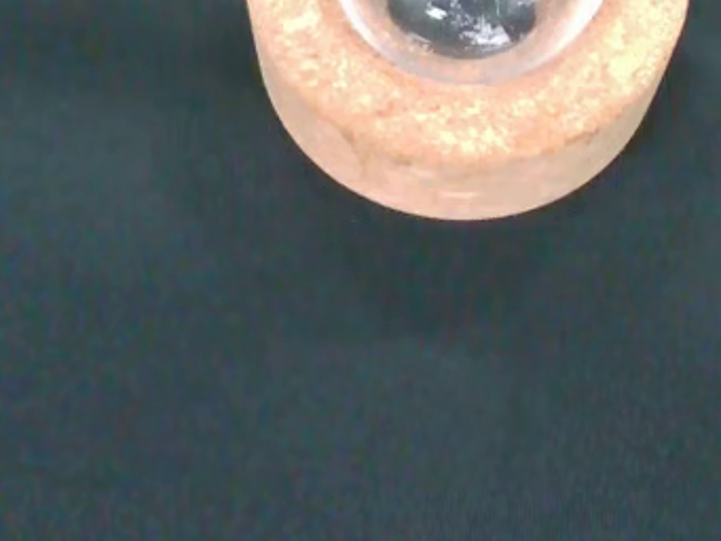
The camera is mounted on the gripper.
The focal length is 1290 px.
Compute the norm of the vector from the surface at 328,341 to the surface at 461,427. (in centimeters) 2.8 centimeters
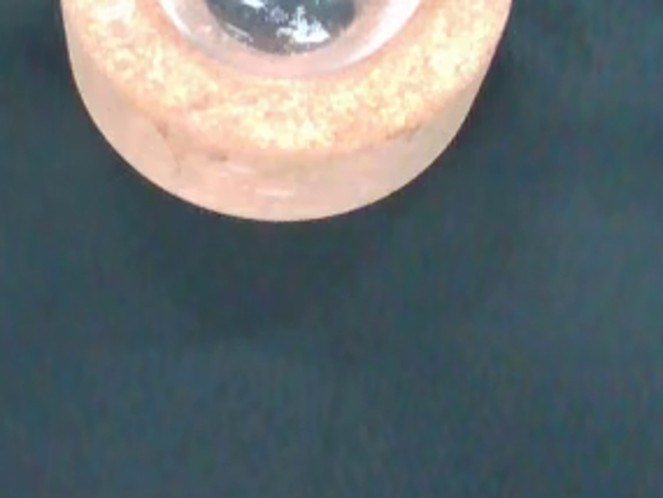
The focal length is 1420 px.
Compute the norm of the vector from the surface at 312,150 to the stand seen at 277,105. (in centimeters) 0.9 centimeters
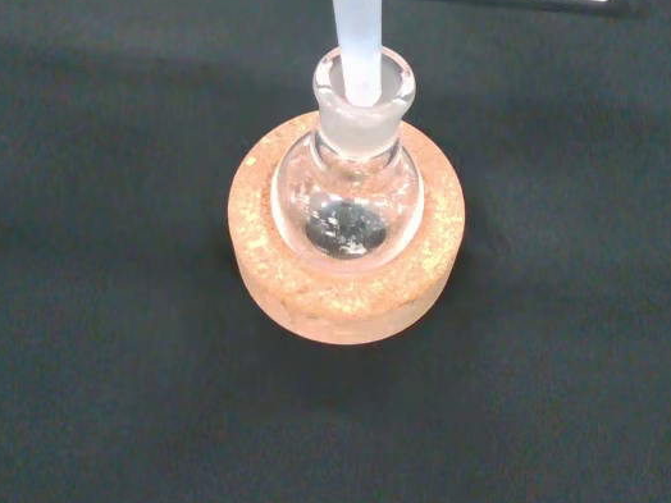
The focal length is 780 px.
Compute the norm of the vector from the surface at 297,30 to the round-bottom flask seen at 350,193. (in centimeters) 11.4 centimeters
